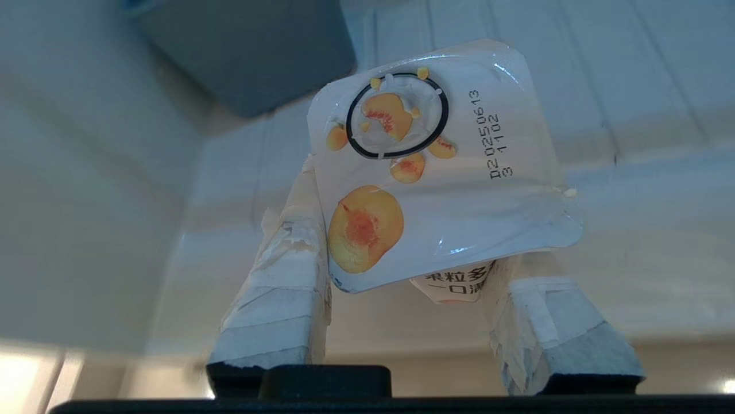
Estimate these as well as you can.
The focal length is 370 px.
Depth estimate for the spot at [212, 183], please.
~26.9 cm
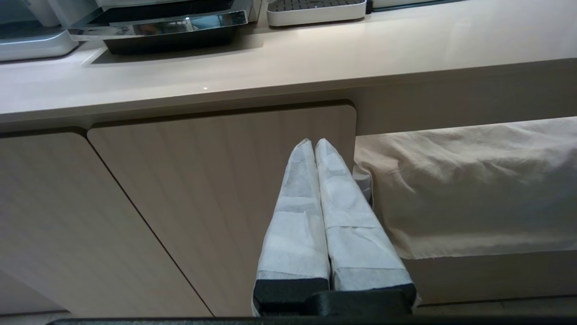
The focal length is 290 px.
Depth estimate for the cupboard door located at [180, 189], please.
~51.7 cm
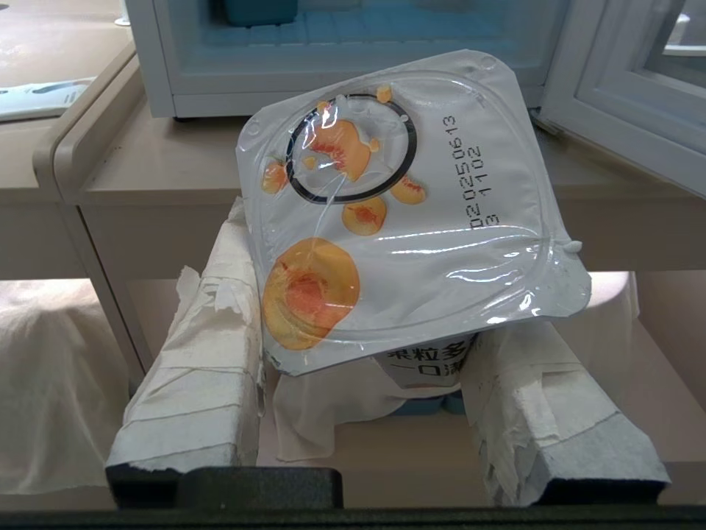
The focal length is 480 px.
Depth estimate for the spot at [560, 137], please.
~43.3 cm
